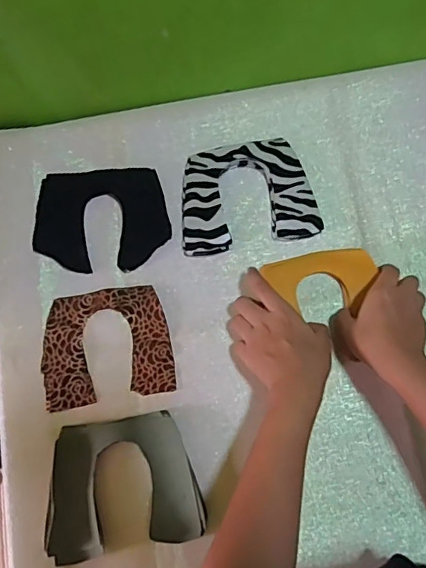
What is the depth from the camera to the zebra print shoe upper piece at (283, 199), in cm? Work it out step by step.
Edges: (181, 220), (314, 195)
Physical size across the view ~ 15.6 cm
Size in pixels = sqrt((314 - 181)**2 + (220 - 195)**2) = 135 px
Focal length ~ 510 px
Distance from the camera = focal length * physical size / size in pixels = 510 * 15.6 / 135 = 58.9 cm
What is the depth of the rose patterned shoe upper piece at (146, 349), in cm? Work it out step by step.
Edges: (40, 363), (171, 339)
Physical size across the view ~ 14.6 cm
Size in pixels = sqrt((171 - 40)**2 + (363 - 339)**2) = 133 px
Distance from the camera = focal length * physical size / size in pixels = 510 * 14.6 / 133 = 56.0 cm
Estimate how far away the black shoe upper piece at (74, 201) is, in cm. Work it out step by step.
Edges: (33, 228), (171, 228)
Physical size across the view ~ 16.0 cm
Size in pixels = 171 - 33 = 138 px
Distance from the camera = focal length * physical size / size in pixels = 510 * 16.0 / 138 = 59.1 cm
